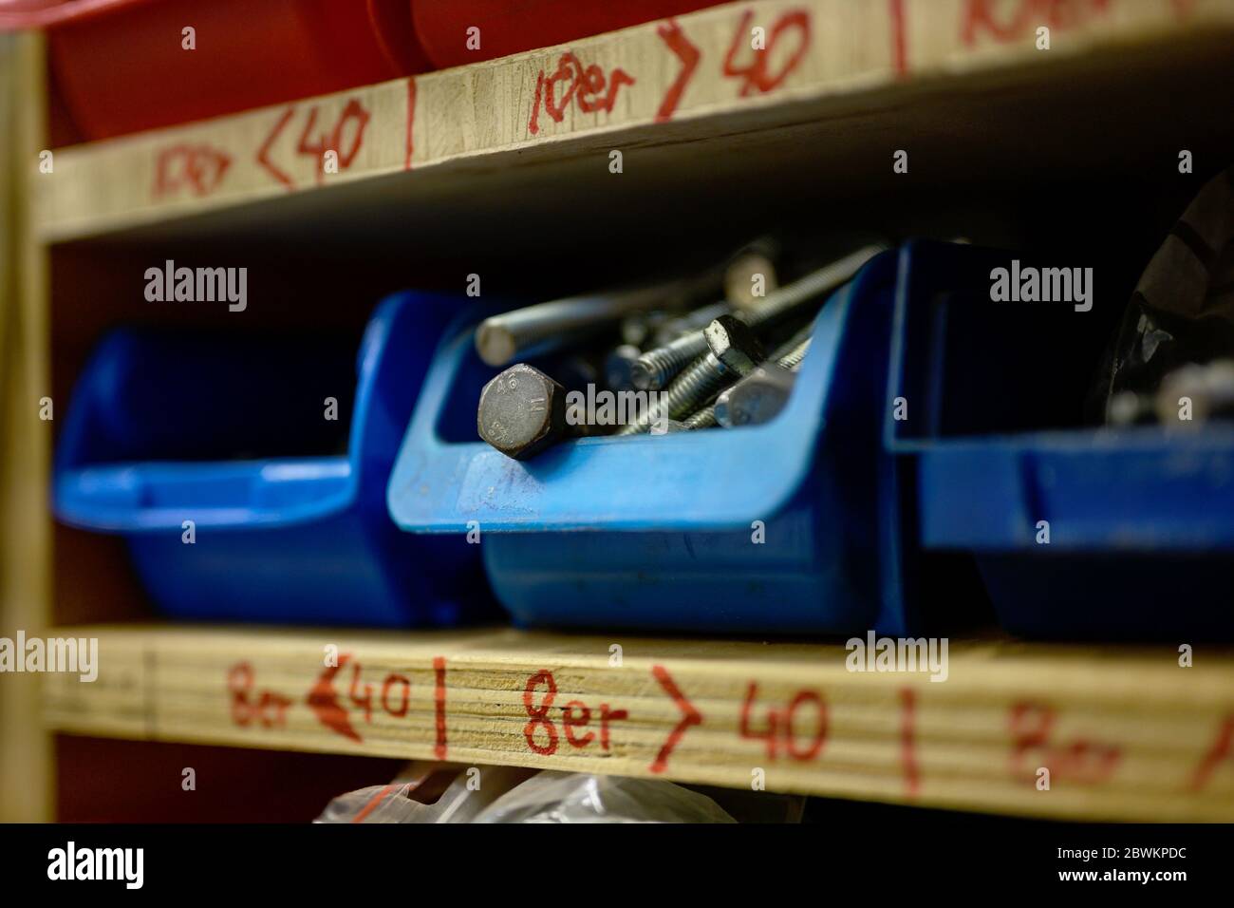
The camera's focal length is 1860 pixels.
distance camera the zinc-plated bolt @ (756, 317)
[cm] It's 38.7 centimetres away.
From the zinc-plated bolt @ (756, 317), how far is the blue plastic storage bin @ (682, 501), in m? The distance is about 0.062 metres.
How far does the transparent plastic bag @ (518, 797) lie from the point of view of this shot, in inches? About 15.2 inches.
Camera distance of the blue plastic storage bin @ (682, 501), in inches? It's 13.4 inches away.
